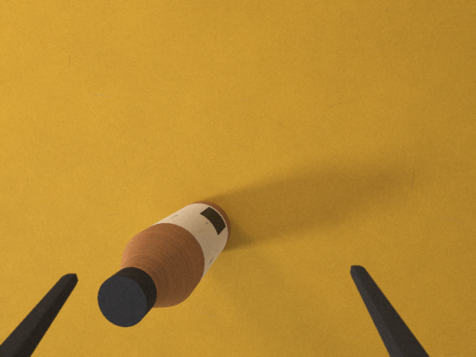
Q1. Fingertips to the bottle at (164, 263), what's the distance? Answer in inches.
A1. 4 in.

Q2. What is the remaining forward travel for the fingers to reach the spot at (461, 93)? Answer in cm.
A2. 19 cm.

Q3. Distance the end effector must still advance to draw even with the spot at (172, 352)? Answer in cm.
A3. 16 cm.

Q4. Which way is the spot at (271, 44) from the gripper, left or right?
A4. Right.

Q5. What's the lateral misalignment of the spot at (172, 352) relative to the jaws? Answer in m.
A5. 0.06 m left.

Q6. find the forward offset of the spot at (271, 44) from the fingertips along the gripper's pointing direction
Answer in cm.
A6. 24 cm.

